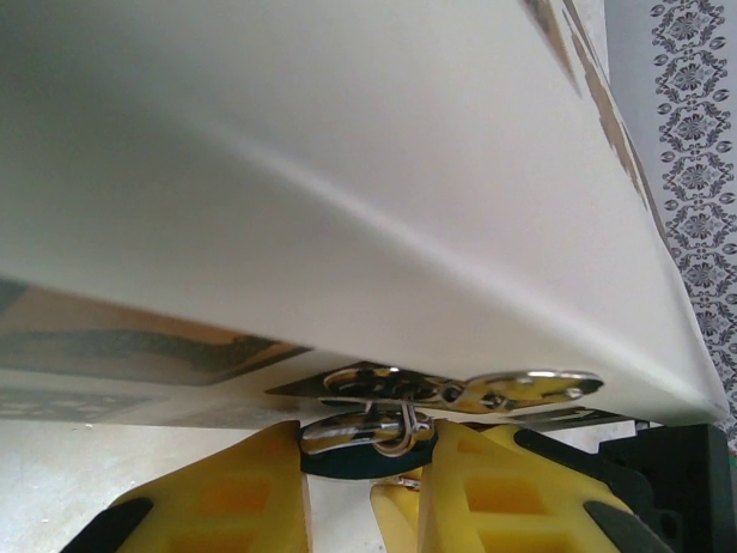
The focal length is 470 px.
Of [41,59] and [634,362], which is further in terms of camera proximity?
[634,362]

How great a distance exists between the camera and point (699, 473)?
0.437 ft

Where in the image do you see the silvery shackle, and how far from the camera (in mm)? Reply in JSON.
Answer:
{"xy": [359, 432], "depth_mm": 78}

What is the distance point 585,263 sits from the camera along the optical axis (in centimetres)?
7.1

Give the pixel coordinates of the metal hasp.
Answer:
[489,389]

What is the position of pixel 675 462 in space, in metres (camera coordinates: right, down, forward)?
(0.092, 0.056, 0.140)

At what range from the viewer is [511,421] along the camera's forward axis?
12.7 cm

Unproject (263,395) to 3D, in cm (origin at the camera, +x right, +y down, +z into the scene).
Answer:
(-1.9, 2.1, 8.4)

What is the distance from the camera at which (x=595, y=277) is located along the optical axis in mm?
72

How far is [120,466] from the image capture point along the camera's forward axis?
132mm

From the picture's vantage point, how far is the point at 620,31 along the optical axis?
0.602 m

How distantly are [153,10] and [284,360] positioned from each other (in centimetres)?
4.5

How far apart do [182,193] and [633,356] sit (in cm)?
7.4

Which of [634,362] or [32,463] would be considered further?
[32,463]

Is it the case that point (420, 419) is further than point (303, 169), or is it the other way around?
point (420, 419)

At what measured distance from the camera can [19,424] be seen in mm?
114

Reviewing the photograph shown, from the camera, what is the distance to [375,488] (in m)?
0.127

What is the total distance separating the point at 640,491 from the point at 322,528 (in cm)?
11.9

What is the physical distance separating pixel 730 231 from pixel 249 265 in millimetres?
672
